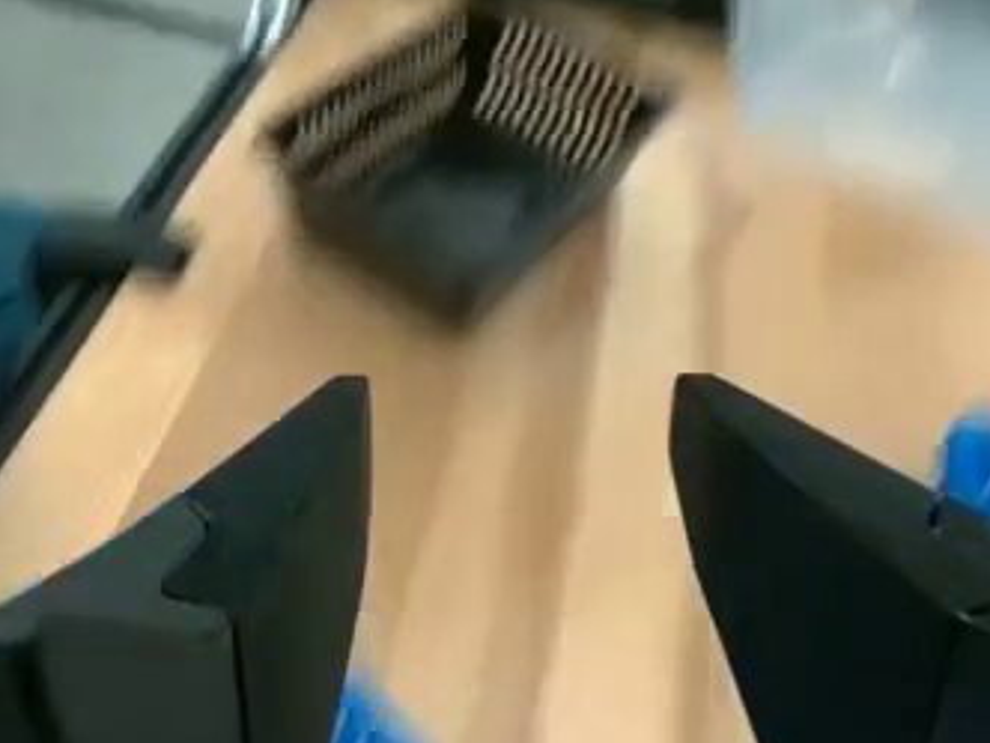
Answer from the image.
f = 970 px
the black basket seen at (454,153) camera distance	45.2 centimetres
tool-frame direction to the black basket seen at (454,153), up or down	down
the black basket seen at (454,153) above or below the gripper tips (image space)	above
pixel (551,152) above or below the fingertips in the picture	above
